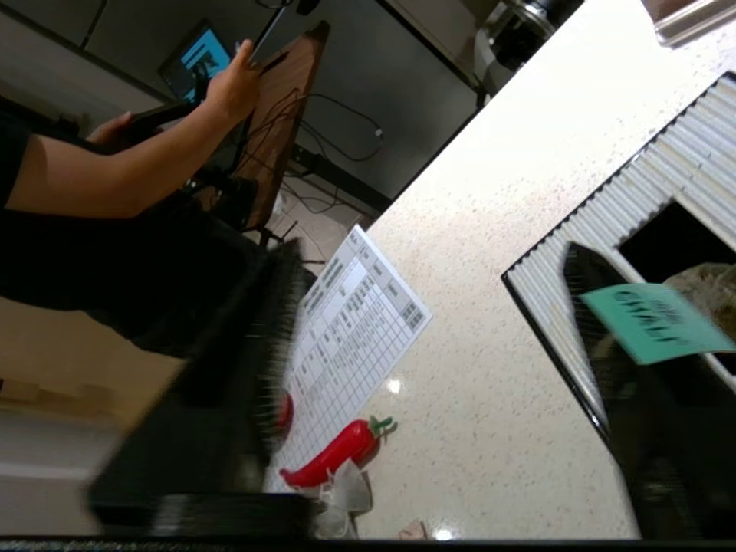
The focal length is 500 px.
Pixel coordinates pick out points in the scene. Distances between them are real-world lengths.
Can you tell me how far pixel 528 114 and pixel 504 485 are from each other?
345 millimetres

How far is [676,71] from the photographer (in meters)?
0.38

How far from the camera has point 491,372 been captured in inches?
16.58

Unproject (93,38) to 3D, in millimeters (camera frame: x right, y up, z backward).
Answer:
(-739, 642, -1387)

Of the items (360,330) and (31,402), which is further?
(31,402)

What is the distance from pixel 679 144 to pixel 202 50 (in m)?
1.33

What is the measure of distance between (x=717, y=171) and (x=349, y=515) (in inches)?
16.96

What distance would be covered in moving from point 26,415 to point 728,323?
254.4 centimetres

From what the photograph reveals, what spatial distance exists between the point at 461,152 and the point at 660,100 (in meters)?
0.21

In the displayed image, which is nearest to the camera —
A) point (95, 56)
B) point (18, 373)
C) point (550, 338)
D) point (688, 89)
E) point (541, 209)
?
point (550, 338)

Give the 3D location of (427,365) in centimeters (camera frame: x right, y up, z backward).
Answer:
(5.8, -8.6, -47.8)

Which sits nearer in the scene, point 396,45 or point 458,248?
point 458,248

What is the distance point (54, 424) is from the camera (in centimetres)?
214.6

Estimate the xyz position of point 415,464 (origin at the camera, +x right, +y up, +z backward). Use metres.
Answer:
(0.043, -0.171, -0.447)

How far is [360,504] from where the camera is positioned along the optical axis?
0.47 m

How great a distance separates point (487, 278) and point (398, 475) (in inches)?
7.89

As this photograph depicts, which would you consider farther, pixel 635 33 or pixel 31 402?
pixel 31 402

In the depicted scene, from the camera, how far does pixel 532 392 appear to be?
1.264ft

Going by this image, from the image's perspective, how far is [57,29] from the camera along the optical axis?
134.5 centimetres

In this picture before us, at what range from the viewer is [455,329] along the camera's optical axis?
467mm

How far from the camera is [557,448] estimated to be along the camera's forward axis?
0.35 metres

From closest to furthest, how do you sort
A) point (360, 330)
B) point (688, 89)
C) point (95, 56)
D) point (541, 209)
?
1. point (688, 89)
2. point (541, 209)
3. point (360, 330)
4. point (95, 56)

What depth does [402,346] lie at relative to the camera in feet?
1.68
